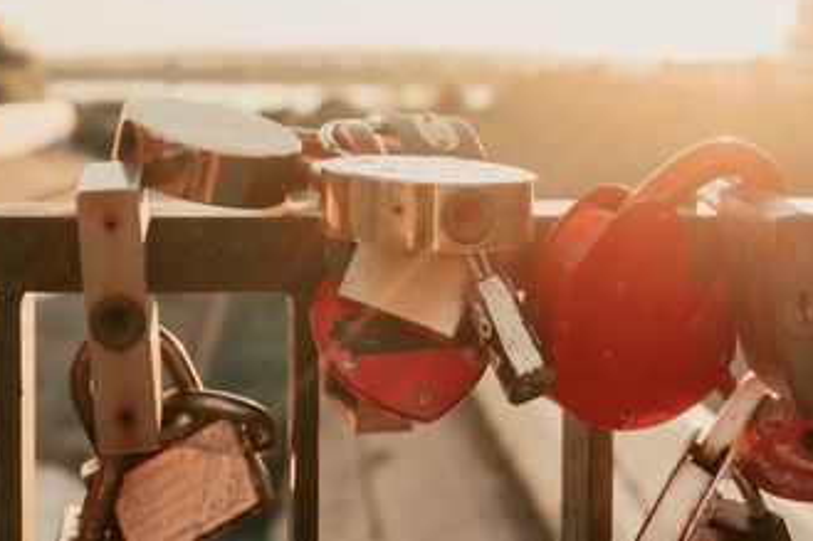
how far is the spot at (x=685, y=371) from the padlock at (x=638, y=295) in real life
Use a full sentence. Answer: Between the padlock at (x=638, y=295) and the spot at (x=685, y=371), the distance is 26 millimetres.
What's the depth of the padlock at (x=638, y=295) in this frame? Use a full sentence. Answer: The distance from the camera to the padlock at (x=638, y=295) is 473 millimetres.
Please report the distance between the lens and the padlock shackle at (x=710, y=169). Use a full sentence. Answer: The z-distance from the camera to the padlock shackle at (x=710, y=169) is 483 millimetres.
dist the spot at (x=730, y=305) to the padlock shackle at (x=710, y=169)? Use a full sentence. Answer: The distance separating the spot at (x=730, y=305) and the padlock shackle at (x=710, y=169) is roughly 37 millimetres.
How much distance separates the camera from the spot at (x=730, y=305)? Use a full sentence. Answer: The z-distance from the camera to the spot at (x=730, y=305) is 479 millimetres.
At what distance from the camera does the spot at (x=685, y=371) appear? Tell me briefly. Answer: The camera depth at the spot at (x=685, y=371) is 479 millimetres.
